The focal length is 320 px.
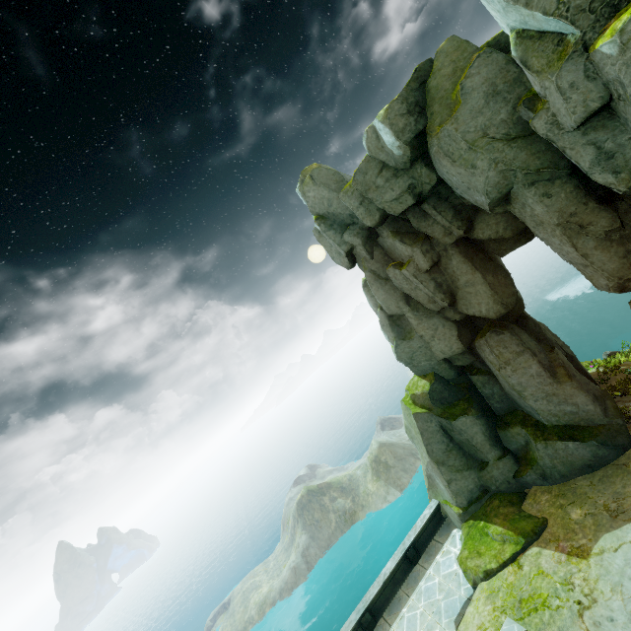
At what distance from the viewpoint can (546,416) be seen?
14.4 metres

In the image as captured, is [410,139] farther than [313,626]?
No

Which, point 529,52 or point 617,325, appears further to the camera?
point 617,325

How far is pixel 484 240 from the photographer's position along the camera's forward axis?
13.6 m

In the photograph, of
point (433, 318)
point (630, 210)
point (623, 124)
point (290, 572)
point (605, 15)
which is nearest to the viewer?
point (605, 15)

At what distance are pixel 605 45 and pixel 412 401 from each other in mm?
16279

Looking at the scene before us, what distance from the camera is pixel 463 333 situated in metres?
16.4

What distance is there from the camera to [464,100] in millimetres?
9211

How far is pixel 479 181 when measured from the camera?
945cm

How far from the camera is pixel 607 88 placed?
607 centimetres

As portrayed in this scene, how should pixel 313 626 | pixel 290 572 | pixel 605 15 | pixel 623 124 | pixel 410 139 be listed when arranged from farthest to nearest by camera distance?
pixel 290 572 > pixel 313 626 > pixel 410 139 > pixel 623 124 > pixel 605 15

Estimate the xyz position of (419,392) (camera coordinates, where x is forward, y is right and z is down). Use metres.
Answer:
(18.41, 6.07, 4.52)

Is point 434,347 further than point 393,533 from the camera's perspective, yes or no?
No

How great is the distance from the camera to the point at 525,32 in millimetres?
6773

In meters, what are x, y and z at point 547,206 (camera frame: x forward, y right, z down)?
(8.73, 6.42, -3.01)

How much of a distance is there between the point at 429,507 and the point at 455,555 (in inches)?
119

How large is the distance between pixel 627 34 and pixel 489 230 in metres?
7.54

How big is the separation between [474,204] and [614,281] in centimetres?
472

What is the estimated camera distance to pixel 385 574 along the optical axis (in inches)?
650

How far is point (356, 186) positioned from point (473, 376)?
1187 centimetres

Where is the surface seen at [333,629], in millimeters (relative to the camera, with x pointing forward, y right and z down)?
(37531, 2170, 37355)

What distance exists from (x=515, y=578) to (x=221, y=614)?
60.4 metres

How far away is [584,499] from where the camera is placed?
12.5 m
